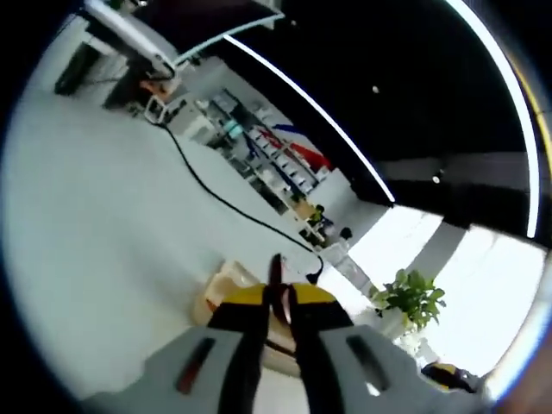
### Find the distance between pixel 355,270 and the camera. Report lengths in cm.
229.7

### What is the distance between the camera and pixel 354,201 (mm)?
5317

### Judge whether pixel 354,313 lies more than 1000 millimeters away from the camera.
No

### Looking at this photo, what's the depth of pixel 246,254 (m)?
0.267

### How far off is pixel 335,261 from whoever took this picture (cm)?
241.0

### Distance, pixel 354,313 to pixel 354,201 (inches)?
207.9

